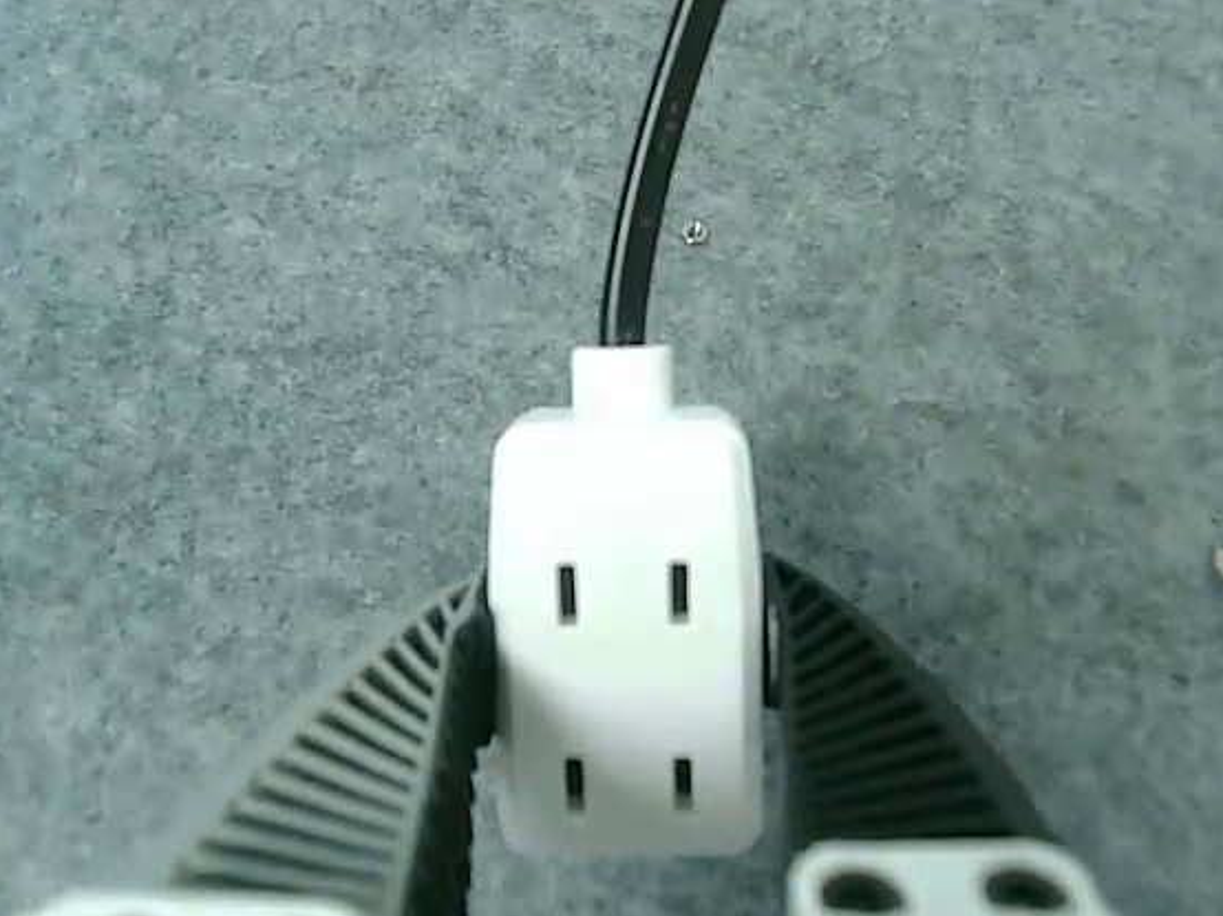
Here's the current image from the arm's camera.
the white four-slot outlet block long side (inches): 2
grip width for the white four-slot outlet block (inches): 1
